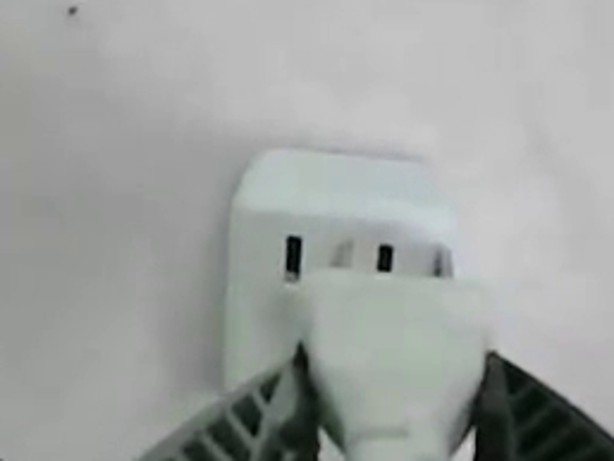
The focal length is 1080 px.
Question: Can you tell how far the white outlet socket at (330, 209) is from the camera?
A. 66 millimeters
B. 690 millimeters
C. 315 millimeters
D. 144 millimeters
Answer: D

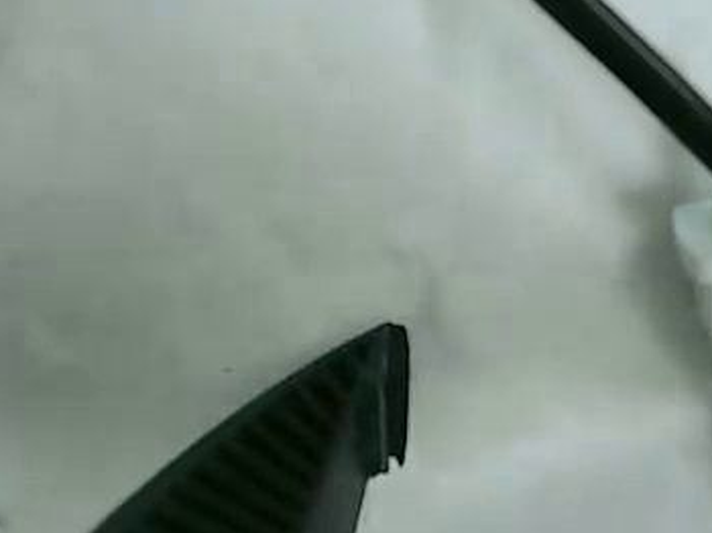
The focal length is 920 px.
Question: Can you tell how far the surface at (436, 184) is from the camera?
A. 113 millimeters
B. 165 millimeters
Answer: A

